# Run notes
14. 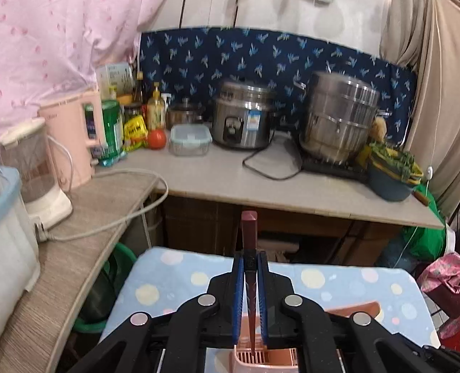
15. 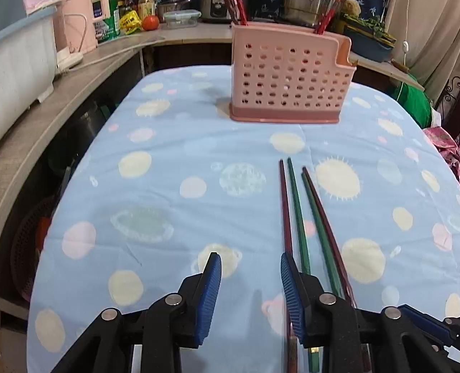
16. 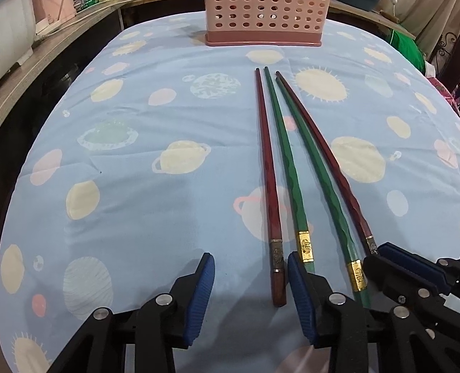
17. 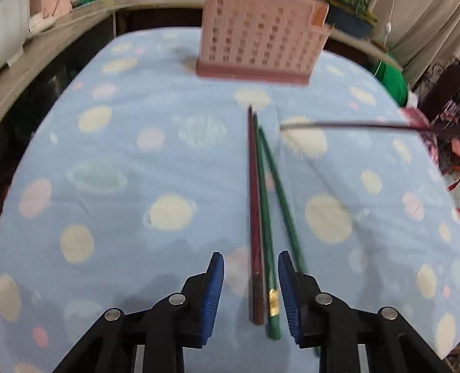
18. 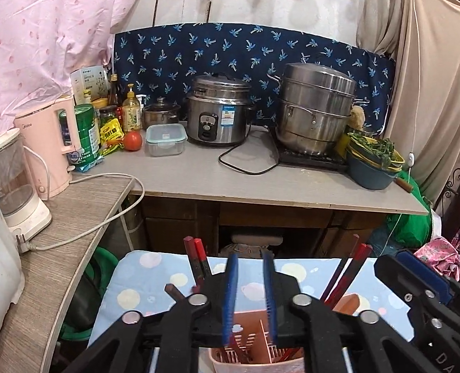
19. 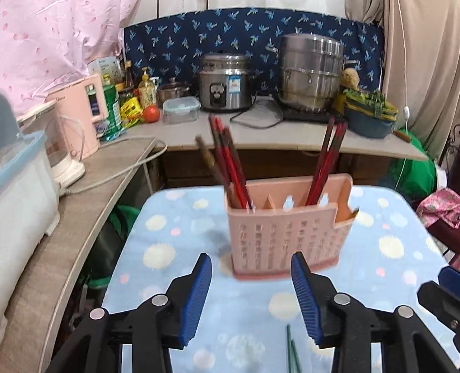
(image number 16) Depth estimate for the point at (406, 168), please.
6.3 inches
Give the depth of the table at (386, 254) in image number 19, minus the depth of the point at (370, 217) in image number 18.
-17.1 inches
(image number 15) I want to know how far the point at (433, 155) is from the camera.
12.2 inches
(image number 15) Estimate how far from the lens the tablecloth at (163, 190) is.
9.4 inches
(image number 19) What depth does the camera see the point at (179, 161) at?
33.1 inches
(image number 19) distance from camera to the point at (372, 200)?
18.5 inches
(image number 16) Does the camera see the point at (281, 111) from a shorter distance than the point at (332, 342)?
no
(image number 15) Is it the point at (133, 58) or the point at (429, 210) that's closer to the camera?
the point at (429, 210)
